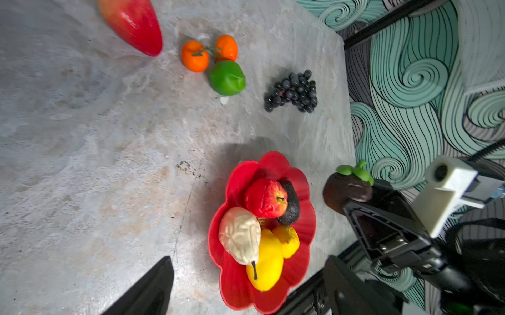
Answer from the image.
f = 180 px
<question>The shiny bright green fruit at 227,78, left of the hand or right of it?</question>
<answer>My answer: left.</answer>
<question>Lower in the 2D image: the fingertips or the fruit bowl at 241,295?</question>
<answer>The fruit bowl at 241,295 is lower in the 2D image.</answer>
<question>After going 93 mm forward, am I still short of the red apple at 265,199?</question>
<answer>Yes.</answer>
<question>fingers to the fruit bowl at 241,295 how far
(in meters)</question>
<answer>0.232 m away.</answer>
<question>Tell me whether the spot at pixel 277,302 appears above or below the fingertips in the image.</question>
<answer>In the image, the spot at pixel 277,302 is below the fingertips.</answer>
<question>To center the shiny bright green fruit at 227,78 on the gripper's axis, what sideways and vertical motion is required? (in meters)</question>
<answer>It's 0.031 m left and 0.073 m up.</answer>
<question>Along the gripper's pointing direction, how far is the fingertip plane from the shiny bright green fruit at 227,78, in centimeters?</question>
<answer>Close to 25.4 cm.</answer>
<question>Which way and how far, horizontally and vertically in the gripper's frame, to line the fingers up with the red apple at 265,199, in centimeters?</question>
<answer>Move the gripper 3.0 cm right and 9.5 cm down.</answer>
